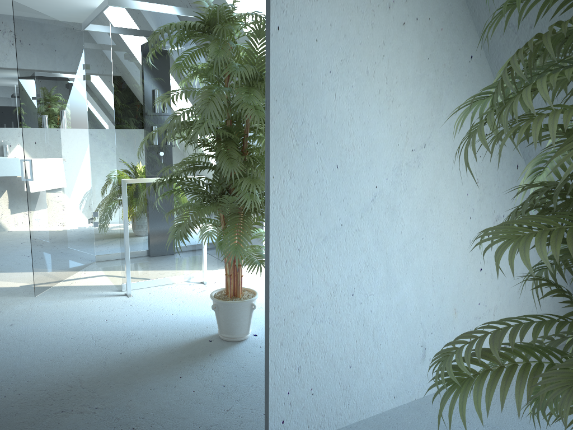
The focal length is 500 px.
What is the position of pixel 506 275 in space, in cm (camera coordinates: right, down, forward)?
(111, 31, 250)

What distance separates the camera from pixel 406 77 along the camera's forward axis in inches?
77.2

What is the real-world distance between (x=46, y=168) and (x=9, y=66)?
0.27m

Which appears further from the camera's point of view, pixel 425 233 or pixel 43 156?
pixel 425 233

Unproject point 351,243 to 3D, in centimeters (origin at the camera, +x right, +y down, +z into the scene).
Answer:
(25, 11, 194)

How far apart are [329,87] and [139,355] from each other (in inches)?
43.8

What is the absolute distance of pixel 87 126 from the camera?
1.39 meters

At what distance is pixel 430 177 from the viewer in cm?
211

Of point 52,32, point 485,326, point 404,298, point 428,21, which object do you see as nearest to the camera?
point 485,326

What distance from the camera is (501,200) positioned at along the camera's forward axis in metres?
2.39

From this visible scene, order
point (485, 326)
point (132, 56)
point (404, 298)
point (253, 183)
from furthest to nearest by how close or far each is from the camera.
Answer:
1. point (404, 298)
2. point (253, 183)
3. point (132, 56)
4. point (485, 326)

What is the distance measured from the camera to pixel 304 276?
6.03 ft

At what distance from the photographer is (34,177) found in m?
1.34

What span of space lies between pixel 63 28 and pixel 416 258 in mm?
1572

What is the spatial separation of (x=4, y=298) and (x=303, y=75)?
1144mm

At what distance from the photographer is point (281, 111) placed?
66.4 inches

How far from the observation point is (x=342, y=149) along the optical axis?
72.7 inches

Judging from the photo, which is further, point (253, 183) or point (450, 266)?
point (450, 266)

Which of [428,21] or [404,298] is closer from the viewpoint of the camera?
[428,21]

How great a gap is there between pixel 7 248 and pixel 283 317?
36.6 inches

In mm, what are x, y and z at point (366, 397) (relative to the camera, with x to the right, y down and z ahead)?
(340, 772, 2103)

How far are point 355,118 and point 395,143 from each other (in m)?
0.23

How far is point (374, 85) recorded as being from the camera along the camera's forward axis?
1882mm
